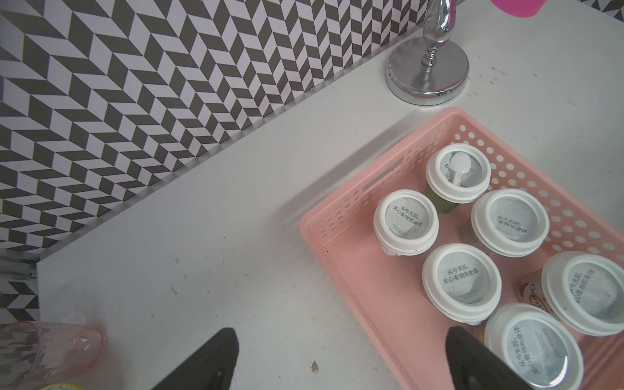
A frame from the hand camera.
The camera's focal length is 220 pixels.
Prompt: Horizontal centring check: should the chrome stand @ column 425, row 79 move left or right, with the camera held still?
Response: left

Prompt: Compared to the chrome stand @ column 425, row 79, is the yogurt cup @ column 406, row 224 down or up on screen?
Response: down

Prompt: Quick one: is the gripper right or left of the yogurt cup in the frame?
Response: left

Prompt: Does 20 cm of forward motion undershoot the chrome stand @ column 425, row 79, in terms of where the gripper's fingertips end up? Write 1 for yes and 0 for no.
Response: 1

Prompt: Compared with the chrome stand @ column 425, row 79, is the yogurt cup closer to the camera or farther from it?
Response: closer

